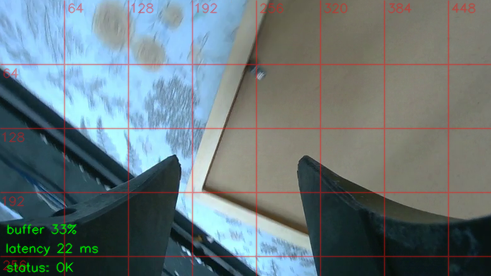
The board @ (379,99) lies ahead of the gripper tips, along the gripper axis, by 74 mm.
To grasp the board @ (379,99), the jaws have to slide right.
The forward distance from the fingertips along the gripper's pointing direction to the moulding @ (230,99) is 91 mm.
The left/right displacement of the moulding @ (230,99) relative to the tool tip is 7 mm to the left.
